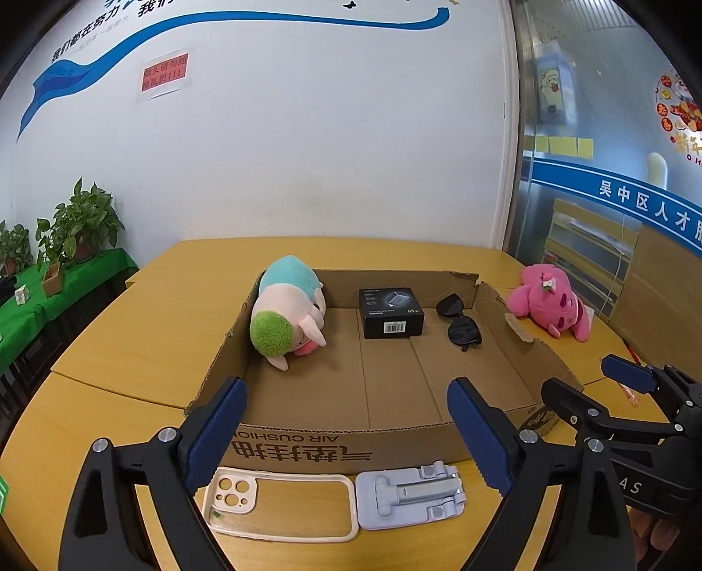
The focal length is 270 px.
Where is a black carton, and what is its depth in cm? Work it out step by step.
Position in the image: (391, 313)
Endpoints: (361, 314), (423, 312)
Span in pixels = sqrt((423 - 361)**2 + (314 - 312)**2) = 62 px
True span ~ 10.4 cm
Distance from the camera = focal length * true span / span in pixels = 270 * 10.4 / 62 = 45.3 cm
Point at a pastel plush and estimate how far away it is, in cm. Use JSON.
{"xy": [288, 314], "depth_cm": 33.7}
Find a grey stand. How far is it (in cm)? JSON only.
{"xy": [408, 496], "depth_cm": 19.9}
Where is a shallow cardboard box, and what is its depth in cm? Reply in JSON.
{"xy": [334, 448], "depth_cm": 20.9}
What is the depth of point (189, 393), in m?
0.314
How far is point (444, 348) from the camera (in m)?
0.426
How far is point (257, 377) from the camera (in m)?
0.350
